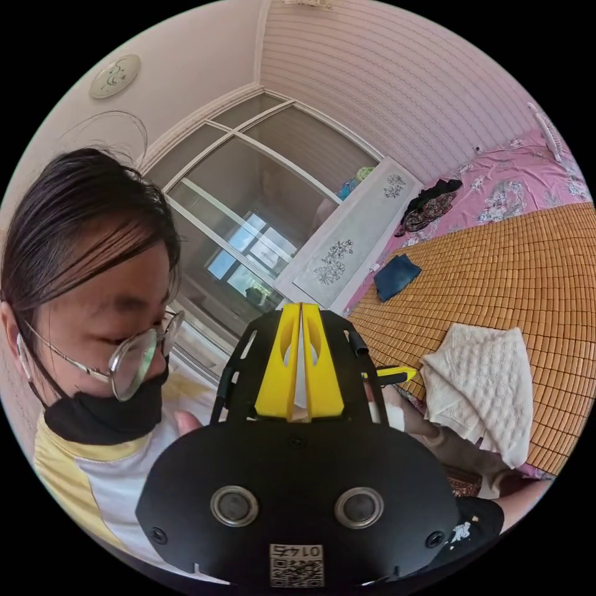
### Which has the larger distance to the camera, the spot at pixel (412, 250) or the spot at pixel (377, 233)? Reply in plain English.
Between the spot at pixel (412, 250) and the spot at pixel (377, 233), the one lying at greater depth is the spot at pixel (377, 233).

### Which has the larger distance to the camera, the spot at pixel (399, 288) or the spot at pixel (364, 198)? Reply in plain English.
Between the spot at pixel (399, 288) and the spot at pixel (364, 198), the one lying at greater depth is the spot at pixel (364, 198).

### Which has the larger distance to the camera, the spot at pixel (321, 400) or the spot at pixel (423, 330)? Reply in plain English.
Between the spot at pixel (321, 400) and the spot at pixel (423, 330), the one lying at greater depth is the spot at pixel (423, 330).

